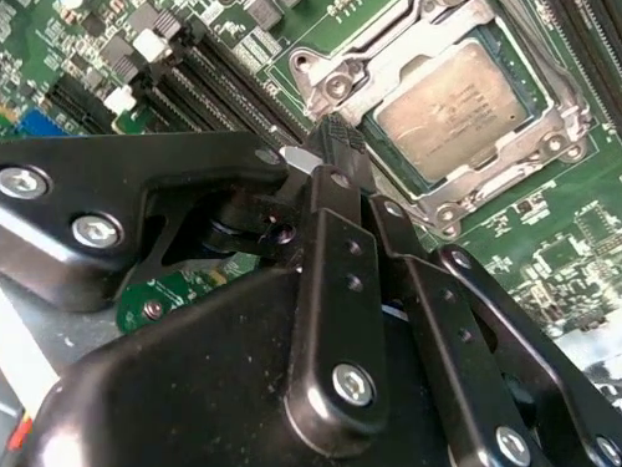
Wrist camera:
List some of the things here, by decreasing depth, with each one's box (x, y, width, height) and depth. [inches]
1. blue connector: [16, 108, 52, 29], 7.1 in
2. black RAM slot: [45, 73, 71, 61], 6.7 in
3. black RAM slot: [198, 34, 109, 108], 6.6 in

